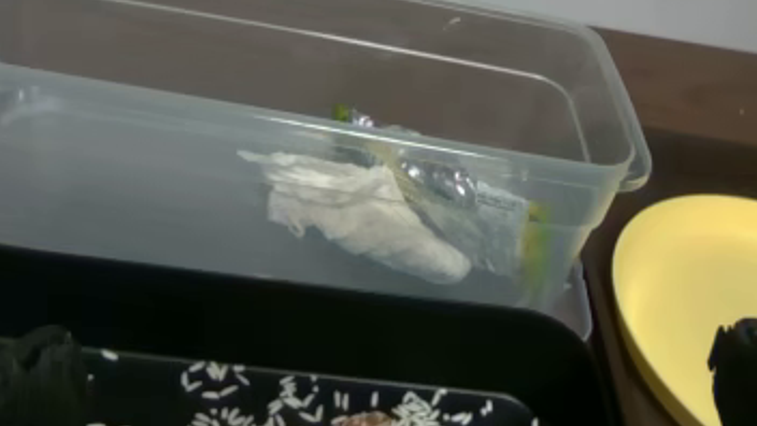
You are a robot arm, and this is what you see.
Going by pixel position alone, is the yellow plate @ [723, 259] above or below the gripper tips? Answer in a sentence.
The yellow plate @ [723, 259] appears above the gripper tips in the image.
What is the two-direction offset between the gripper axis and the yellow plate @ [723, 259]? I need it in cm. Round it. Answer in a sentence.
It's 17 centimetres right and 16 centimetres down.
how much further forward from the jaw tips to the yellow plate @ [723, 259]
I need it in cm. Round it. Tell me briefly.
Around 23 centimetres forward.
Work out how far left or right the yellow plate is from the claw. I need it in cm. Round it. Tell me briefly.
17 centimetres right, approximately.
